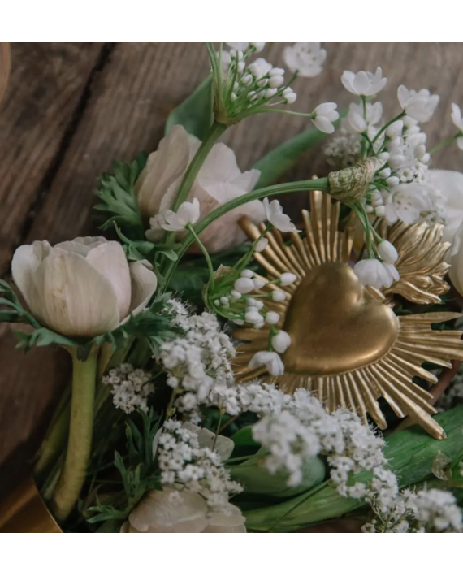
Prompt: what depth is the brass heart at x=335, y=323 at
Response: About 31.7 cm from the camera.

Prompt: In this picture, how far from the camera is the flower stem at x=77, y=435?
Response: I'd estimate 28.8 cm.

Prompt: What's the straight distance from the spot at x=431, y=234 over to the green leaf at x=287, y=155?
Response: Somewhere around 6.4 cm.

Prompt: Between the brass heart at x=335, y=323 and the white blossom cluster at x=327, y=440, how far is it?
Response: Around 6.1 cm.

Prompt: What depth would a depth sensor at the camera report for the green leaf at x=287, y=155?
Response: Roughly 33.8 cm.

